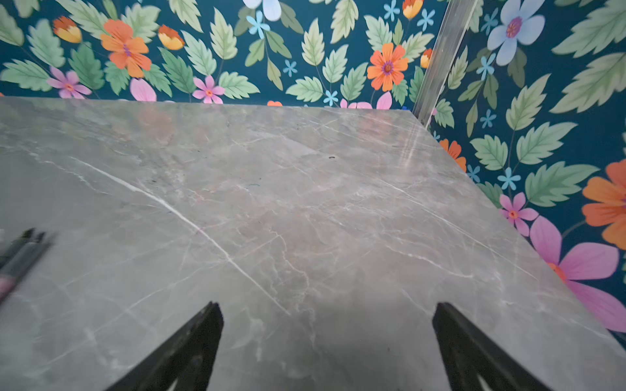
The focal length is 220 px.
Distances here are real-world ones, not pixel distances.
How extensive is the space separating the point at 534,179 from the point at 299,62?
43.4cm

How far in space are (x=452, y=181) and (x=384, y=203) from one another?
0.121 meters

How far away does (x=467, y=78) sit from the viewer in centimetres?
41.2

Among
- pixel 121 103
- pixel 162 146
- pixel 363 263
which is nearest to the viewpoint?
pixel 363 263

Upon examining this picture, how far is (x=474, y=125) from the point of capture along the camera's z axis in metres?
0.397

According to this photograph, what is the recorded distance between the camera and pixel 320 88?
1.568ft

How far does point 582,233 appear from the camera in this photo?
0.830 ft

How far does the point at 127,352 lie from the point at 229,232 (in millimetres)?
104

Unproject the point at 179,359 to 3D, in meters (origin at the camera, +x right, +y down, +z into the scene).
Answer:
(-0.046, 0.050, 0.068)

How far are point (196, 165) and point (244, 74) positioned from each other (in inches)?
9.46

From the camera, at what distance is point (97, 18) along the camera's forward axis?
366 millimetres

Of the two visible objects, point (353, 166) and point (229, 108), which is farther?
point (229, 108)

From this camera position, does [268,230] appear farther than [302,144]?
No

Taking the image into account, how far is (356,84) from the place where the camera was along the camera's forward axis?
482mm

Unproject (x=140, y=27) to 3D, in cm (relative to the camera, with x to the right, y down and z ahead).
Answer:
(-32.5, -26.2, 38.0)

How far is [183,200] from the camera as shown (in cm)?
24.7

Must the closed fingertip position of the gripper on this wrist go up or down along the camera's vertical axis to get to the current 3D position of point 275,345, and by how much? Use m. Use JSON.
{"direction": "down", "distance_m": 0.057}

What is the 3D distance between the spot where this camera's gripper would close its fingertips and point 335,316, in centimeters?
9.5

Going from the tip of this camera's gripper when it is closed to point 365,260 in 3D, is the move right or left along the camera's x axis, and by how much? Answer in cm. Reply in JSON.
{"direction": "right", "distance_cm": 3.9}

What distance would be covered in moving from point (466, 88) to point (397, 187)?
0.883 ft

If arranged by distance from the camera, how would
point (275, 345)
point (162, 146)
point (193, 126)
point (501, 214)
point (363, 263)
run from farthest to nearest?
1. point (193, 126)
2. point (162, 146)
3. point (501, 214)
4. point (363, 263)
5. point (275, 345)

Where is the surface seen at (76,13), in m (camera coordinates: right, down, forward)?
(-0.412, -0.268, 0.360)

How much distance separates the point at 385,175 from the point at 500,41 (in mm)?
279

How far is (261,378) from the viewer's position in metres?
0.145

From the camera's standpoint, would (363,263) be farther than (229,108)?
No

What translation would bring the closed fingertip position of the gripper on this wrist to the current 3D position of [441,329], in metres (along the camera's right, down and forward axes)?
(0.048, 0.004, -0.004)

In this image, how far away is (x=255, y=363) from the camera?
150 mm
